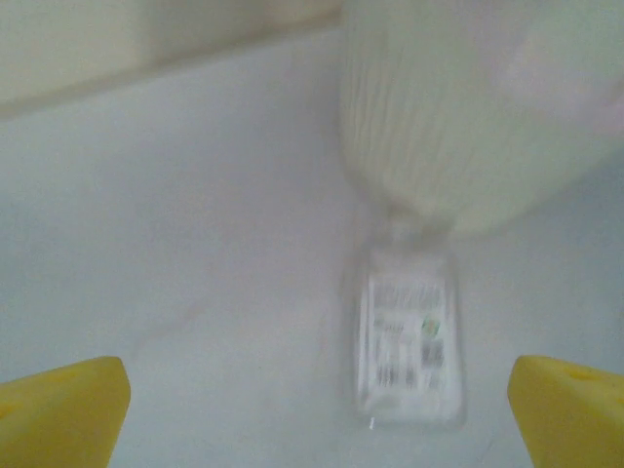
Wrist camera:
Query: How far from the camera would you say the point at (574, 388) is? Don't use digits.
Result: Seventy-three millimetres.
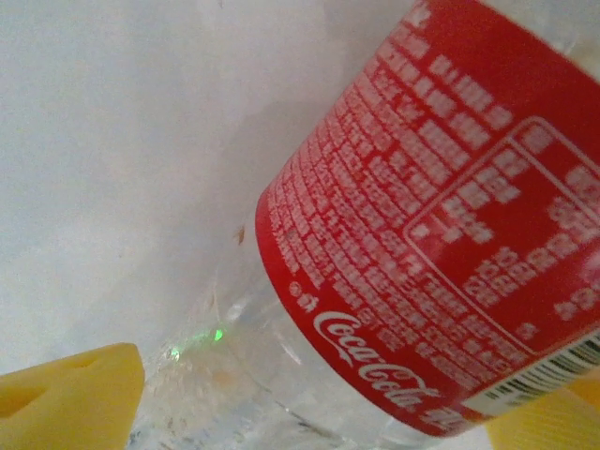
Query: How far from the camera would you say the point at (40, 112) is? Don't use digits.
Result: One hundred eight millimetres.
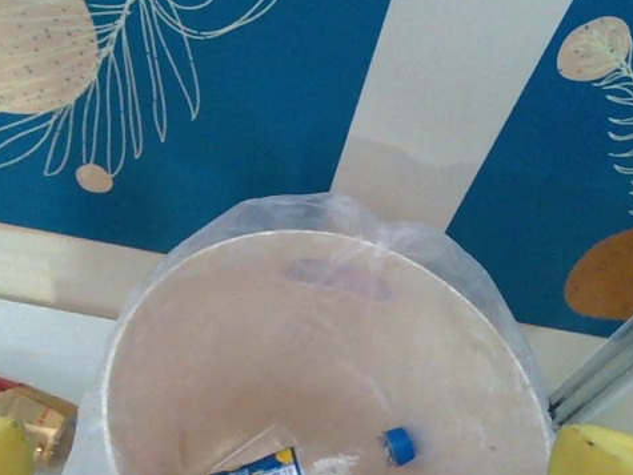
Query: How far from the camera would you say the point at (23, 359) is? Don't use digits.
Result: Five hundred seventy-three millimetres.
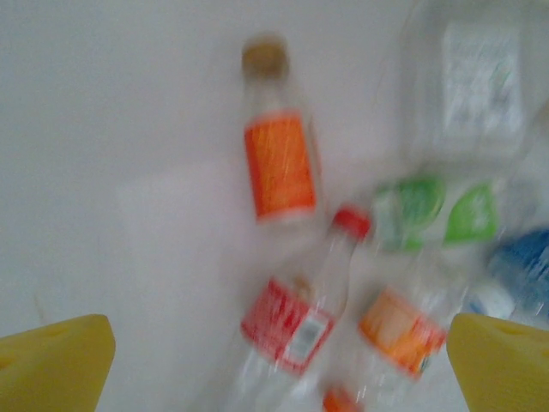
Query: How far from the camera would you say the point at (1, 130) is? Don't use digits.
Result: Three hundred one millimetres.
